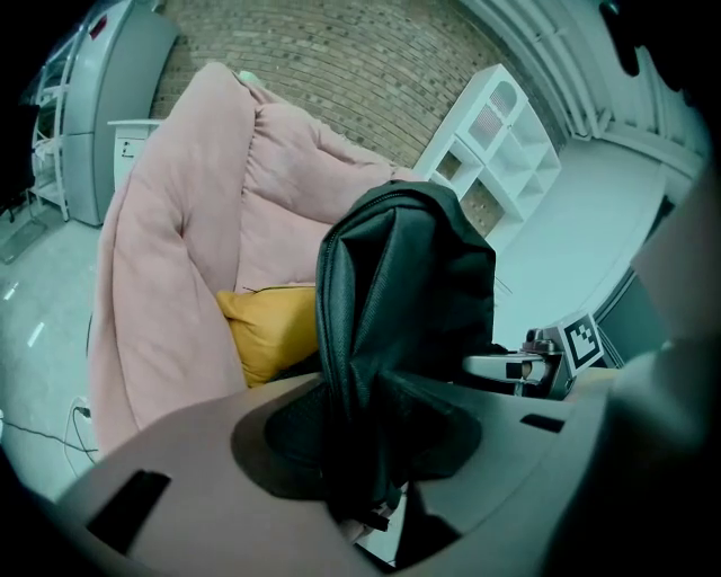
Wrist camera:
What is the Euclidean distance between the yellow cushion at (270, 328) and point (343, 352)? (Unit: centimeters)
approx. 14.9 cm
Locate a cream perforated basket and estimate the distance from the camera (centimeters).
I can't tell, because I don't see any cream perforated basket.
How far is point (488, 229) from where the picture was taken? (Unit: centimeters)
approx. 136.3 cm
